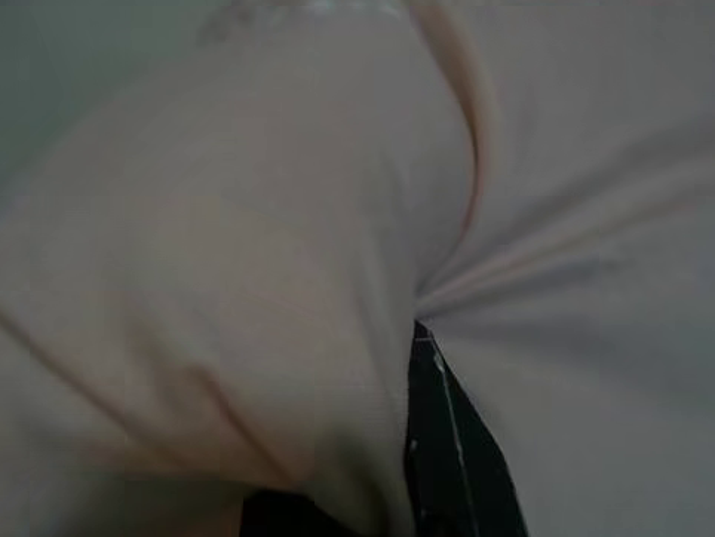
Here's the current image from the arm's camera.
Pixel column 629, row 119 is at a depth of 12.7 centimeters.
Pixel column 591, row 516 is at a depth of 9.6 centimeters.
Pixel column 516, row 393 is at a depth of 10.8 centimeters.
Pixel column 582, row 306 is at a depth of 11.1 centimeters.
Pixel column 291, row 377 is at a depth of 6.5 centimeters.
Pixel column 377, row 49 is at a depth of 12.1 centimeters.
